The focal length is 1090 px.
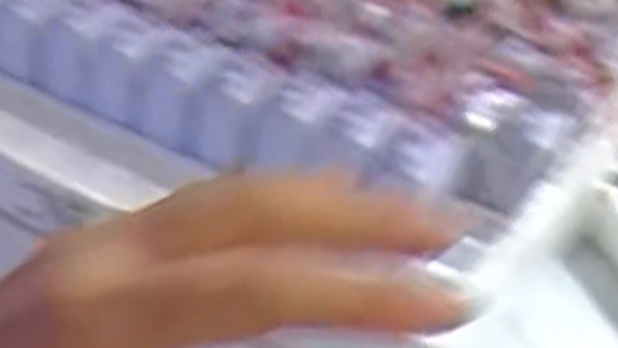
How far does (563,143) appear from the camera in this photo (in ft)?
1.631

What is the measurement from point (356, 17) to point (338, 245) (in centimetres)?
26.2

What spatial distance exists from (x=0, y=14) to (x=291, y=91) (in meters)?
0.141

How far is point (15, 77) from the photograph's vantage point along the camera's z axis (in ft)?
1.616

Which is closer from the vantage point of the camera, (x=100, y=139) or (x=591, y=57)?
(x=100, y=139)

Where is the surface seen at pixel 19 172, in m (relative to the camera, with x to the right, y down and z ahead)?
(-0.116, 0.000, 0.432)

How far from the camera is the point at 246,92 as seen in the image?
44.9 centimetres

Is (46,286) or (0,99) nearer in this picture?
(46,286)

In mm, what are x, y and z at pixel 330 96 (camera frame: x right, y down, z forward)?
(8, -31, 446)

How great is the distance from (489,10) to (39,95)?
209 mm

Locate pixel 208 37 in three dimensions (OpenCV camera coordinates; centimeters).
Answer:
(-4.4, -6.0, 47.7)

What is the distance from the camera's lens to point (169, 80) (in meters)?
0.457

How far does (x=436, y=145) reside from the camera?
1.397 ft

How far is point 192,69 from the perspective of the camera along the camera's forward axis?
18.14 inches

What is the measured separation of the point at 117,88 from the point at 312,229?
0.771 feet

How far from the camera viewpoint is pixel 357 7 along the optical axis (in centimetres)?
51.1

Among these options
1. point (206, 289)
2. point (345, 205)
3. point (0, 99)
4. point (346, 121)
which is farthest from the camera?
point (0, 99)

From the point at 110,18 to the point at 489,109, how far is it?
173mm

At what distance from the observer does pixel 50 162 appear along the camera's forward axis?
0.444 meters

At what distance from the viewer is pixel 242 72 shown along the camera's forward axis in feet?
1.501

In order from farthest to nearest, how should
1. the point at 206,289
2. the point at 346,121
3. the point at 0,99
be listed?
the point at 0,99, the point at 346,121, the point at 206,289

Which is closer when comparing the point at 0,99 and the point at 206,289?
the point at 206,289
